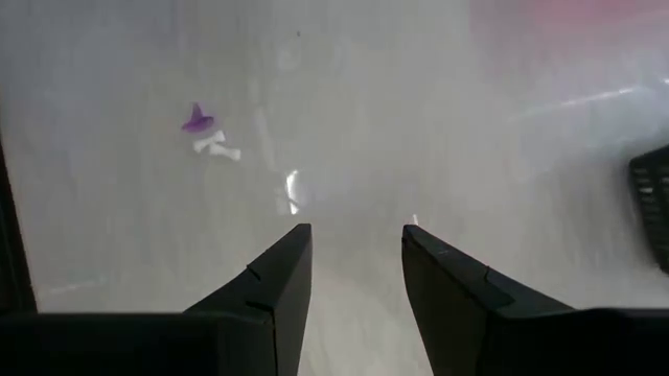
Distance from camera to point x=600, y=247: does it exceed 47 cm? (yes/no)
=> No
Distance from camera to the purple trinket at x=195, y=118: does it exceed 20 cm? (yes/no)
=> Yes
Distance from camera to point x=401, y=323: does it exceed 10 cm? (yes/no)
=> Yes
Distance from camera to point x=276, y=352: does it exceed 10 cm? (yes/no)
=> No
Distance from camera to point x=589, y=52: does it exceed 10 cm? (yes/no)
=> Yes
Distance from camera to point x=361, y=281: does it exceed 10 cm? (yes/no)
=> Yes
